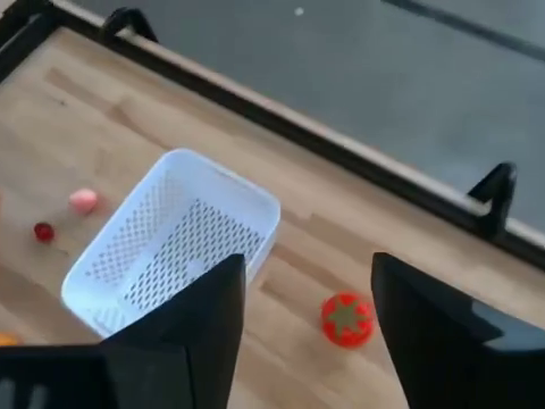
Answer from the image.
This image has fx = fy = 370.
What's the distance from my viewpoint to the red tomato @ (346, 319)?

364 mm

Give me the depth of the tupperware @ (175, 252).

446 mm

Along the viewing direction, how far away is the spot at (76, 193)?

460 mm

